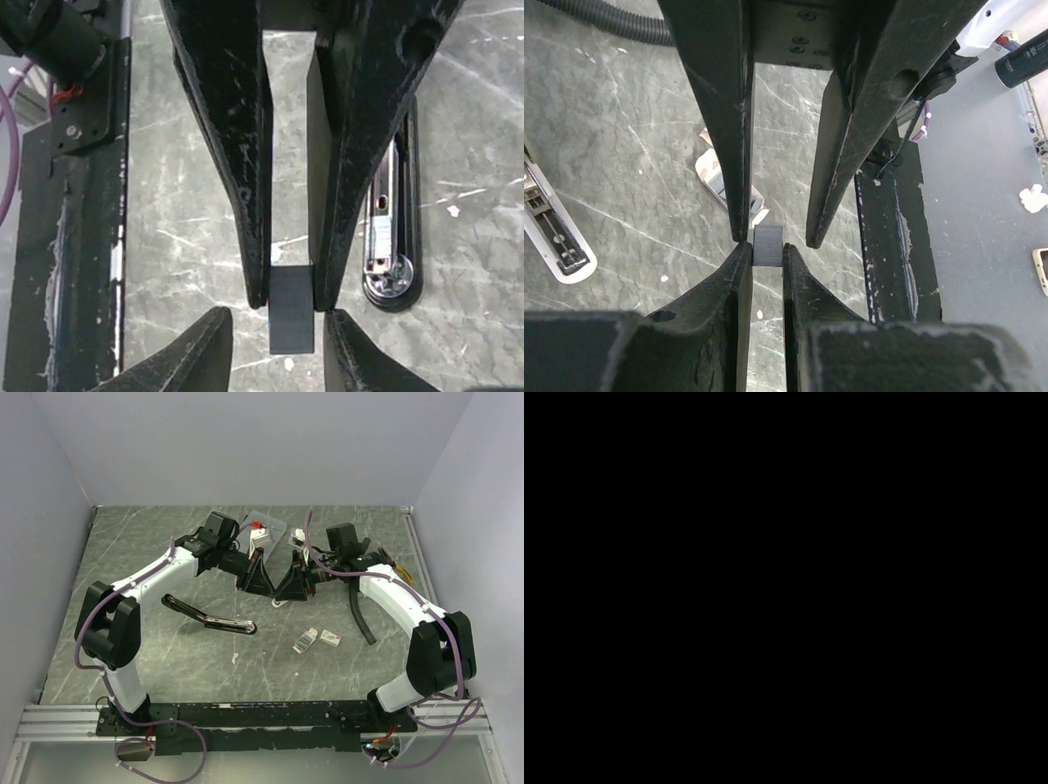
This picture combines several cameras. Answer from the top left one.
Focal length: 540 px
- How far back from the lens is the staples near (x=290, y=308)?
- 14 centimeters
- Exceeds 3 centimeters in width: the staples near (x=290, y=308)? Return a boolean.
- False
